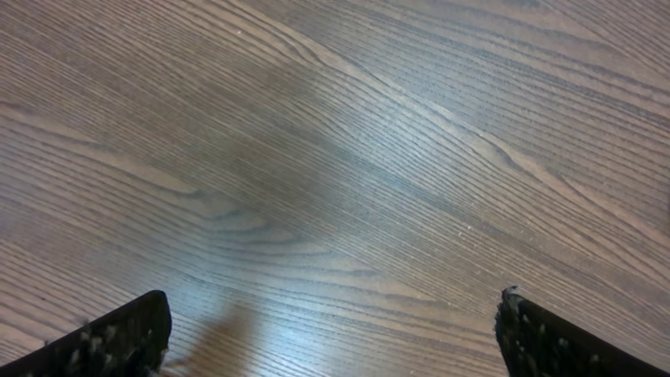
is the point at (490, 338) more distant from the lens than the point at (307, 123)
A) No B) Yes
Answer:
B)
The point at (557, 228) is how far from the point at (329, 238)?
A) 37.1 centimeters B) 13.7 centimeters C) 22.5 centimeters D) 8.3 centimeters
Answer:
C)
Which one is less deep in the scene, the point at (74, 342) or the point at (284, 314)?
A) the point at (284, 314) B) the point at (74, 342)
Answer:
B)
Give me the direct distance from the point at (74, 342) to the point at (490, 338).
A) 54.4 centimeters B) 25.9 centimeters C) 37.6 centimeters
Answer:
C)
Say the depth of the point at (557, 228).
A) 33.3 centimeters B) 23.0 centimeters
Answer:
A)
Give me the depth of the point at (50, 30).
A) 17.2 centimeters B) 10.6 centimeters C) 27.9 centimeters
Answer:
C)
